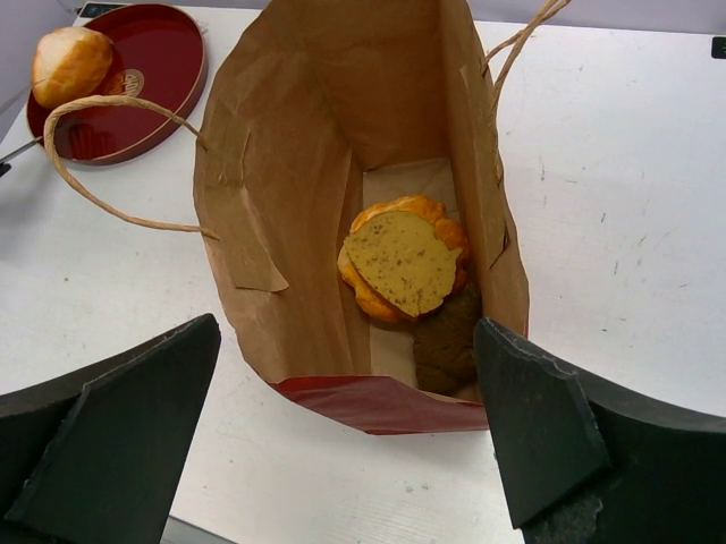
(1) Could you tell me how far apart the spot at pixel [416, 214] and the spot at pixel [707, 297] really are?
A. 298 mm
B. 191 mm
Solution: A
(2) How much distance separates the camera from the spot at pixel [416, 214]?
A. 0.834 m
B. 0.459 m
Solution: B
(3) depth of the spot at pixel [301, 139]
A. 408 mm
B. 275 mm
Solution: A
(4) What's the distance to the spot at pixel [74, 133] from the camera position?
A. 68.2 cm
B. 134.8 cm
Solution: A
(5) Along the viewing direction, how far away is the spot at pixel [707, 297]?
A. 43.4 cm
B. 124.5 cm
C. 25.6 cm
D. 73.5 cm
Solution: A
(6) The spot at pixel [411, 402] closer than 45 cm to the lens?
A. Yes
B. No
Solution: A
